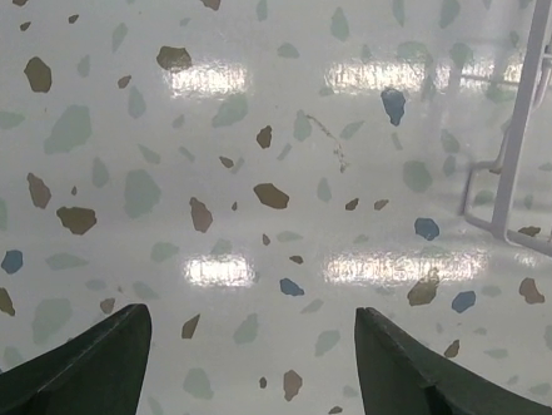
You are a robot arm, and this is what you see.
(1) How far does the camera sit from pixel (71,296)? In inches, please.
Solution: 11.4
(2) Could you estimate how far pixel (397,158) is from the camera? In inches, please.
Solution: 11.0
(3) So how far is pixel (187,59) from pixel (528,390)? In inches, please.
Solution: 11.3
(4) From the viewpoint of this shot, is pixel (401,126) under 5.2 inches away?
Solution: no
(5) Depth of pixel (309,366) from the viewer? In inches, please.
Solution: 11.7
(6) camera to pixel (528,390) distance pls
In inches, please.
Solution: 11.8
(7) Tell me the distance from the viewpoint to pixel (118,50). In inches, please.
Solution: 10.7
